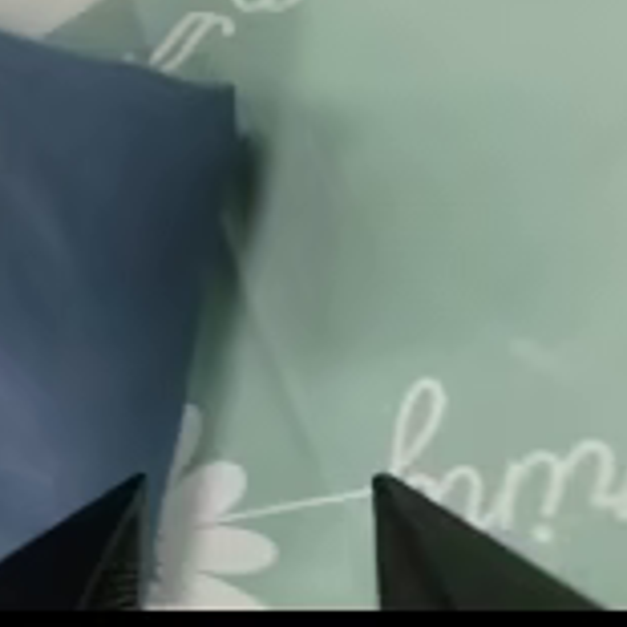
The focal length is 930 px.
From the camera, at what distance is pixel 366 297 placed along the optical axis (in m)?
0.221

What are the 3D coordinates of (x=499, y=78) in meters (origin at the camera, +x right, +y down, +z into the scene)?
(0.038, -0.048, 0.192)

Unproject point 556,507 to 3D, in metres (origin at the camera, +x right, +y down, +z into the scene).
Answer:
(0.054, 0.044, 0.212)

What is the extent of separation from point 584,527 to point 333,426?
0.063 meters

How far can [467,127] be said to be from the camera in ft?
0.652

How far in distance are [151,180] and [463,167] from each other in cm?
7.1

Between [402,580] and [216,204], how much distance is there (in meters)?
0.100

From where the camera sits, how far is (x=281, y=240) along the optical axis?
0.740 ft

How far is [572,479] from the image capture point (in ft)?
0.688

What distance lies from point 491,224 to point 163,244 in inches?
3.01

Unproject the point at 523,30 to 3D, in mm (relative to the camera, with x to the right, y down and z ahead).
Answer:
(41, -56, 187)

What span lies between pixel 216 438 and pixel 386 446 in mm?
51

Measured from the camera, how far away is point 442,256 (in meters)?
0.209

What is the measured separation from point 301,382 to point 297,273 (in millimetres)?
29

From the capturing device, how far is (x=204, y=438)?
0.256 metres

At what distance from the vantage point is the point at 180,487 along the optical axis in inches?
10.46

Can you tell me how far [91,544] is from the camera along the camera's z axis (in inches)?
5.96

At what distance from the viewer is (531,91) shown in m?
0.189
